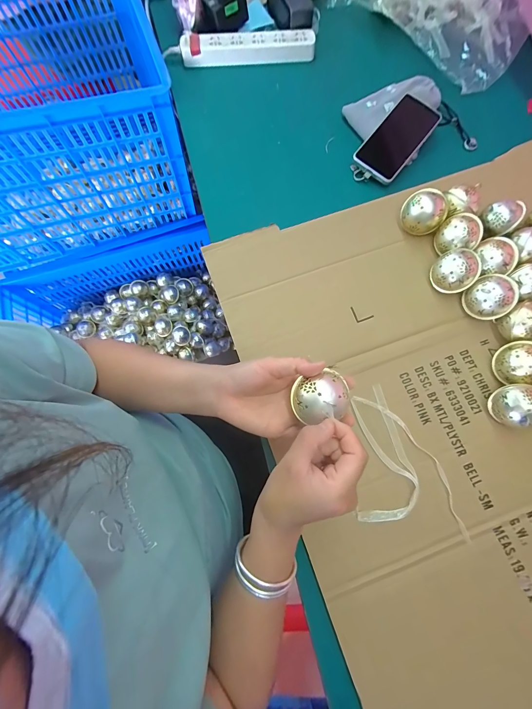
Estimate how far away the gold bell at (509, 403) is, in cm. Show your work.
Endpoints: (487, 405), (531, 405)
Physical size ≈ 5.6 cm
Apparent size = 531 - 487 = 44 px
Focal length ≈ 300 px
Distance = focal length · physical size / apparent size = 300 · 5.6 / 44 = 38.2 cm
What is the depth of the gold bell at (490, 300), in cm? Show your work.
Endpoints: (461, 298), (519, 298)
Physical size ≈ 8.0 cm
Apparent size = 519 - 461 = 58 px
Distance = focal length · physical size / apparent size = 300 · 8.0 / 58 = 41.4 cm
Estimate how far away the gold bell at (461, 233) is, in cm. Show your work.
Endpoints: (434, 236), (483, 235)
Physical size ≈ 7.2 cm
Apparent size = √((483 - 434)² + (236 - 235)²) = 49 px
Distance = focal length · physical size / apparent size = 300 · 7.2 / 49 = 44.1 cm
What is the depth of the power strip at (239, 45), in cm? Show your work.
Endpoints: (180, 50), (315, 45)
Physical size ≈ 25.8 cm
Apparent size = √((315 - 180)² + (50 - 45)²) = 135 px
Distance = focal length · physical size / apparent size = 300 · 25.8 / 135 = 57.3 cm
